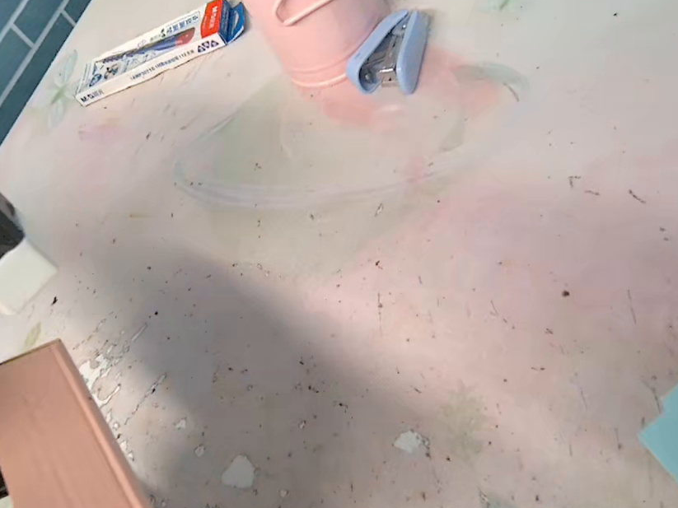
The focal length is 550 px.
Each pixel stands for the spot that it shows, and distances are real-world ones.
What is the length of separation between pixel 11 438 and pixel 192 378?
0.17 metres

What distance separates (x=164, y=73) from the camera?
1.761ft

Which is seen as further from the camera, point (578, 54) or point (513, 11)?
point (513, 11)

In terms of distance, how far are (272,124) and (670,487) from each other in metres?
0.32

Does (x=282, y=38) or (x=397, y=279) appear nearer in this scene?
(x=397, y=279)

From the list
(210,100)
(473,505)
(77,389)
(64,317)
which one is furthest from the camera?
(210,100)

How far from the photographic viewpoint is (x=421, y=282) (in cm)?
33.6

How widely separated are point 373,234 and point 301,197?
0.07 m

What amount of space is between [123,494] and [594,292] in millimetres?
238

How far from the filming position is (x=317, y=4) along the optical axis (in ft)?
1.23

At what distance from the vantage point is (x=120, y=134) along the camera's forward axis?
20.50 inches

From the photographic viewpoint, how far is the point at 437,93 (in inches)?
15.50

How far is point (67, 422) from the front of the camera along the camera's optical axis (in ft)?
0.69

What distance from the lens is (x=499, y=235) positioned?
332 millimetres

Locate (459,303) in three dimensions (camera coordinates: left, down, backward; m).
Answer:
(-0.063, 0.026, -0.323)

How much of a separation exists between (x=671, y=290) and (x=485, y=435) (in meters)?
0.11

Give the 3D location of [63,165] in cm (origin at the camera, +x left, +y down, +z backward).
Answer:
(28.7, -8.5, -53.8)

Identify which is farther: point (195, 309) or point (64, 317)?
point (64, 317)

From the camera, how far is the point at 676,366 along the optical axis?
0.903ft

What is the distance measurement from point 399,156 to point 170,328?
0.643 ft

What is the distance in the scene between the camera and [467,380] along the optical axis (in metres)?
0.30

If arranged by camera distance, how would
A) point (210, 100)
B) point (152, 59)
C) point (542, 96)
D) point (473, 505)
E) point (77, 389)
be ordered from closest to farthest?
point (77, 389) < point (473, 505) < point (542, 96) < point (210, 100) < point (152, 59)

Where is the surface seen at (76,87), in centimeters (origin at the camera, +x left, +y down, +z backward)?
(30.1, -17.7, -59.4)
